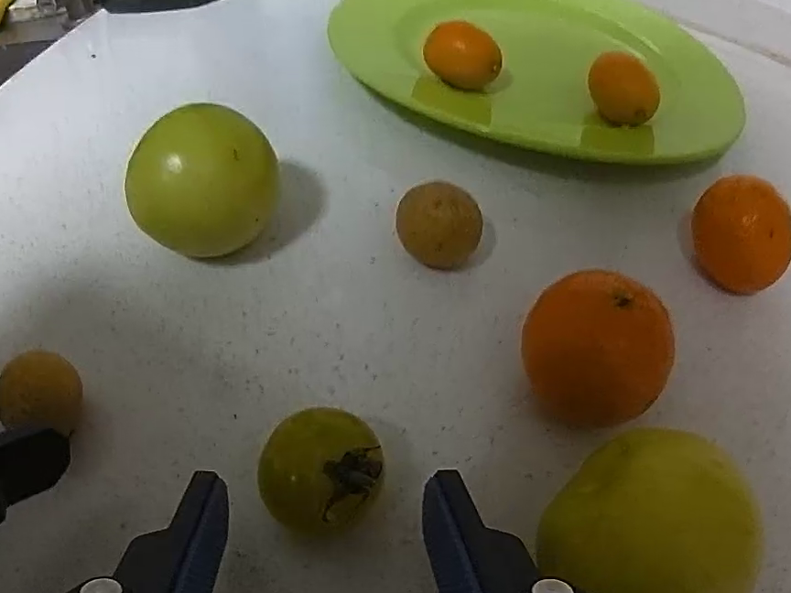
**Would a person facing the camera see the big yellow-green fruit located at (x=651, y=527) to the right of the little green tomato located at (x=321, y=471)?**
No.

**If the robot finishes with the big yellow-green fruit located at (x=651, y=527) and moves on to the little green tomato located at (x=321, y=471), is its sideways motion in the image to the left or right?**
Left.

